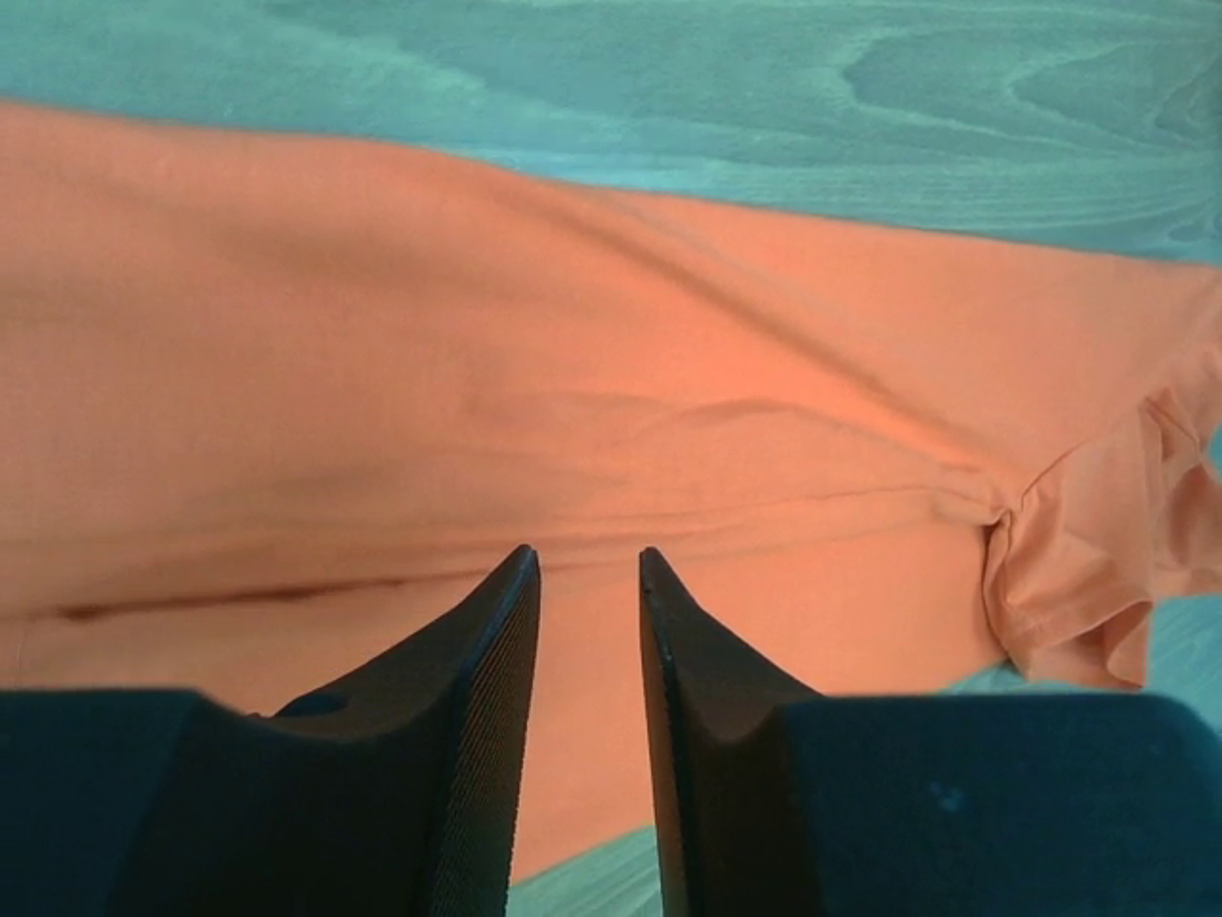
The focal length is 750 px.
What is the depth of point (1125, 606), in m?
0.347
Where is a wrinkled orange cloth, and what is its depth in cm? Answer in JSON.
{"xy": [312, 371], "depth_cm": 18.0}
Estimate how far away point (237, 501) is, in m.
0.175
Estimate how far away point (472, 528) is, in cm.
20.8
